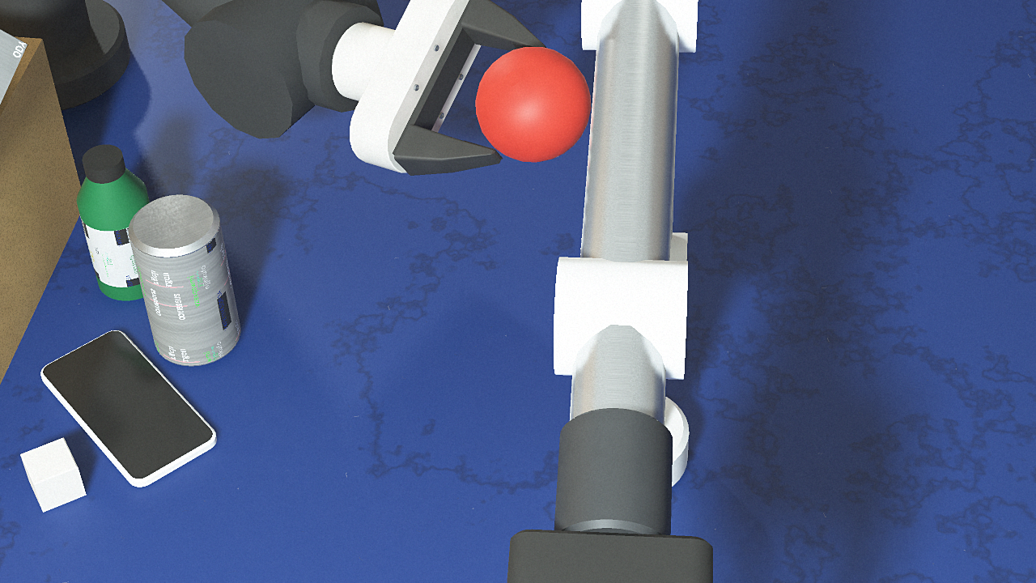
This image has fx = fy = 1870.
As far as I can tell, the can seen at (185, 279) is 1.35 m from the camera.
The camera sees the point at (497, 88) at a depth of 1.32 m.
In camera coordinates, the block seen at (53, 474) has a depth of 1.30 m.
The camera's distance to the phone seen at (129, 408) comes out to 1.38 m.
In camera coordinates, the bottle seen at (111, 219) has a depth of 1.41 m.
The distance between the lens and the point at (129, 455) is 1.35 m.
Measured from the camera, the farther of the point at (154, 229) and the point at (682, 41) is the point at (154, 229).
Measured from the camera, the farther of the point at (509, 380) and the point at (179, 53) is the point at (179, 53).
